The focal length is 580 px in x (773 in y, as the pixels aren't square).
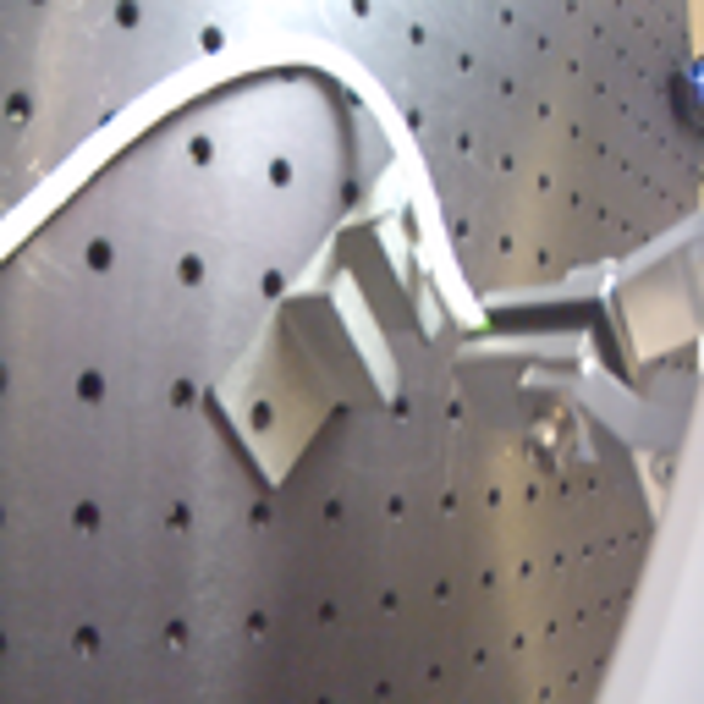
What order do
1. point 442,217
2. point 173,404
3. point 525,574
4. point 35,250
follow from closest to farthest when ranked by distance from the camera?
point 35,250
point 173,404
point 442,217
point 525,574

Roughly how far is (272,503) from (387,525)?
0.043m

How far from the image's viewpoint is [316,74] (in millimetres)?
166

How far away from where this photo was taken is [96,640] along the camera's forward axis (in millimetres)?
133

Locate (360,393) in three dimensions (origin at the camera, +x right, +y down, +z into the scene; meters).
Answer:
(0.001, 0.007, 0.153)

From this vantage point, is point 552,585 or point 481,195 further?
point 552,585

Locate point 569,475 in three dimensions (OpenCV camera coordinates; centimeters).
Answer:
(9.4, 4.0, 24.5)

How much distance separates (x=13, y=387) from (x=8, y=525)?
25 mm

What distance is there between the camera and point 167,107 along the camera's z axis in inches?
5.33

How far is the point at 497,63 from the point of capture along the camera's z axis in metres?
0.214

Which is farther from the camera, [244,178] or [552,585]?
[552,585]

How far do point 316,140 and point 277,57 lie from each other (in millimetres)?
23

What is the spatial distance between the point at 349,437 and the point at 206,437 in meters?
0.046

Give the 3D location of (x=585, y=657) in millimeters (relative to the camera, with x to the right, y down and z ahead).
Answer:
(115, 114, 262)

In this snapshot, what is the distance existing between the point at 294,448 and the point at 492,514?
0.092 metres

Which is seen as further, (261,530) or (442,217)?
(442,217)

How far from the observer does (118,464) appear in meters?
0.135

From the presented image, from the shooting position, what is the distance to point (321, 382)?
0.165 m

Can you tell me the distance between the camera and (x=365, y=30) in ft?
0.578

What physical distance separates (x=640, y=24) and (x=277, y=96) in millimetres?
251

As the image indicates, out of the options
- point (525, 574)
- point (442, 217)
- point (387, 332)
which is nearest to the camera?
point (387, 332)

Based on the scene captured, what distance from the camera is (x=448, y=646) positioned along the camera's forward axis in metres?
0.203

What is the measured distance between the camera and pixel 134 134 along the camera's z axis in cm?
13.2
